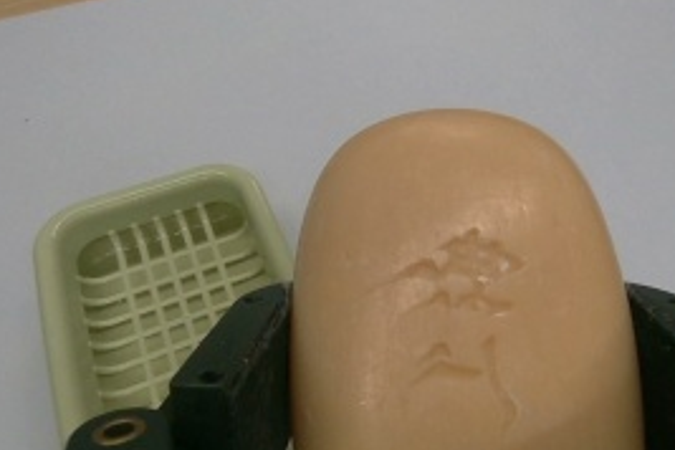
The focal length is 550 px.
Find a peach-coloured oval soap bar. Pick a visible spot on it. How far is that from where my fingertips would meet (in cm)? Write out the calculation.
Where the fingertips would meet: pixel (446, 327), depth ≈ 11.4 cm
Peach-coloured oval soap bar: pixel (468, 398), depth ≈ 7.4 cm
Ahead = object depth − fingertip depth = 7.4 − 11.4 = -4.0 cm
Right of the fingertips ≈ 0.0 cm
Down from the fingertips ≈ 0.7 cm
Total distance = √(ahead² + right² + down²) = √((-4.0)² + 0.0² + 0.7²) = 4.1 cm
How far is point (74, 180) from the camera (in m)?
0.25
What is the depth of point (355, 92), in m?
0.29
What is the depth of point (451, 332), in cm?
7.7
